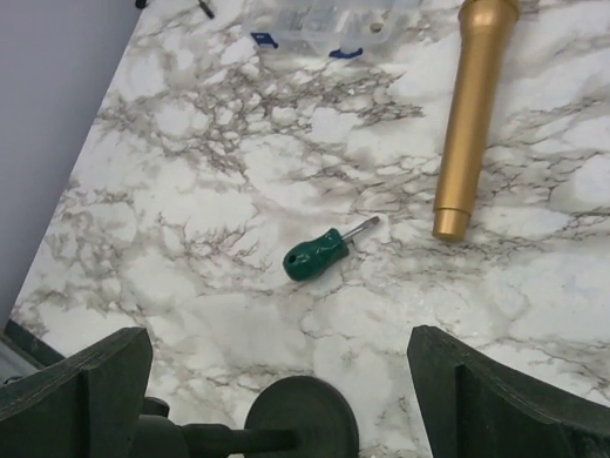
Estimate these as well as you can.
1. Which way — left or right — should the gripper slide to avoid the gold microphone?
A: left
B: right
A
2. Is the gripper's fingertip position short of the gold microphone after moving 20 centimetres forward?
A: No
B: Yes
B
